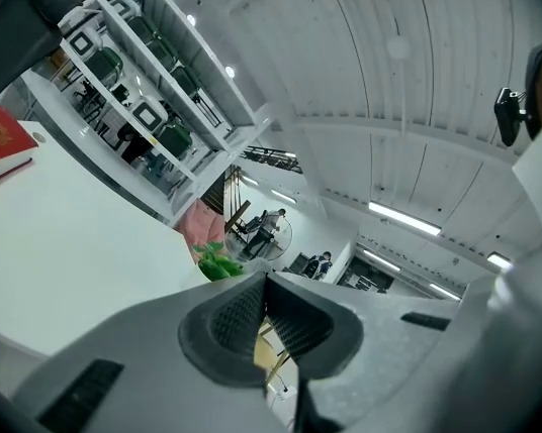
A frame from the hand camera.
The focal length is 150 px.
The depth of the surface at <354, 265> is 5.20 m.
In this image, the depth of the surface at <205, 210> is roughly 1.84 m.
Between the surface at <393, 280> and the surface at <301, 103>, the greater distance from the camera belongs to the surface at <393, 280>.
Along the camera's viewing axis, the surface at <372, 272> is 4.88 m out.
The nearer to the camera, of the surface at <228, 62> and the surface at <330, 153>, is the surface at <228, 62>.
